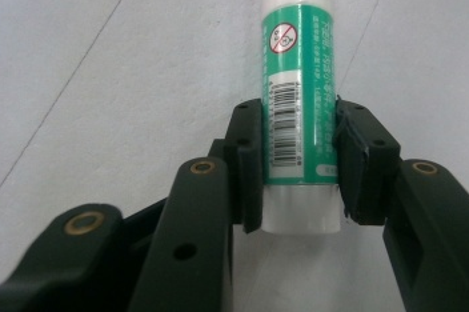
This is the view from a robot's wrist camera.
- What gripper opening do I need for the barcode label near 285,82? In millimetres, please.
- 10 mm
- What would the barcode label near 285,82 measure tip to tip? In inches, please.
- 1.3 in
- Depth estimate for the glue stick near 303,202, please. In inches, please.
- 3.3 in
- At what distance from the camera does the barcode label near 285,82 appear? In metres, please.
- 0.090 m
